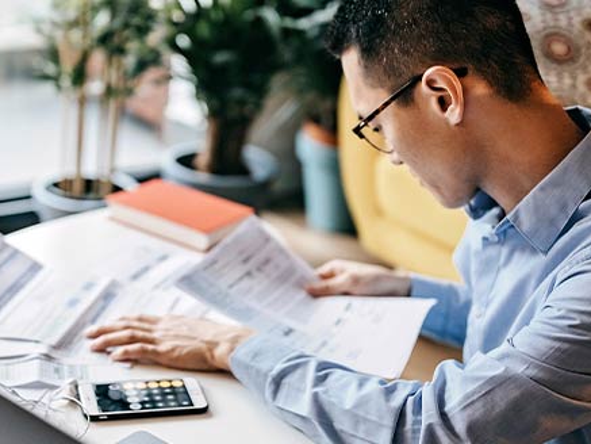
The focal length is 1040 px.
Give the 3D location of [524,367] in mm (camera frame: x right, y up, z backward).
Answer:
(229, -146, -1065)

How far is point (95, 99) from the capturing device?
3446 mm

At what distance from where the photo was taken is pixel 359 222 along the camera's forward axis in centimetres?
287

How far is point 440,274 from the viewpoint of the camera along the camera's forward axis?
256 centimetres

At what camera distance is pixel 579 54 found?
2.43 meters

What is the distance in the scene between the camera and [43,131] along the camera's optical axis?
10.8 ft

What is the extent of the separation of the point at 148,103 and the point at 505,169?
93.7 inches

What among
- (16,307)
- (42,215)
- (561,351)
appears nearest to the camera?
(561,351)

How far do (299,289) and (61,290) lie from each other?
1.17 feet

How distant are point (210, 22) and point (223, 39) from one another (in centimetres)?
6

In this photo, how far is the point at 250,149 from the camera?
3174 millimetres

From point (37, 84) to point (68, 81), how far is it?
0.62 metres

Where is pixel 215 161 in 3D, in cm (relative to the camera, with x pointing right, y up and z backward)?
(-23, 17, -299)

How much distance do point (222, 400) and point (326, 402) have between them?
0.14 m

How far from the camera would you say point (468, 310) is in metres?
1.51

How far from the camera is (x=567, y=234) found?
1193mm

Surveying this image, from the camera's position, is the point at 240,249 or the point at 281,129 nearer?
the point at 240,249

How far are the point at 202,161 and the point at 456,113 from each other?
189cm

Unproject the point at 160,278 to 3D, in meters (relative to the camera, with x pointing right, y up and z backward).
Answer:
(-0.21, -0.09, -1.58)

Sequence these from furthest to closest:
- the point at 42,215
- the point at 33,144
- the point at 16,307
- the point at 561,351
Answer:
the point at 33,144 > the point at 42,215 > the point at 16,307 > the point at 561,351

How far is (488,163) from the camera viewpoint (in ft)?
4.07

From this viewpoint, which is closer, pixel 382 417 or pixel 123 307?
pixel 382 417

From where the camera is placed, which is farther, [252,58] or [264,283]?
[252,58]
